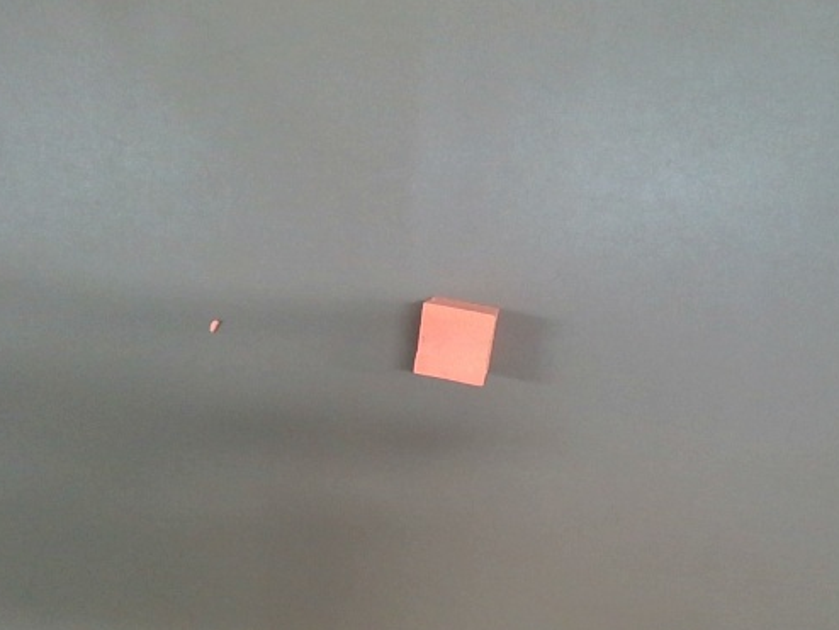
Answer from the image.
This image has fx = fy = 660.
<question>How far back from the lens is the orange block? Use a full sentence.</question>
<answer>Along the camera's viewing axis, the orange block is 54.0 cm out.</answer>
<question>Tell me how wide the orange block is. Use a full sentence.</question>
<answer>In reality, the orange block is 5.9 cm wide.</answer>
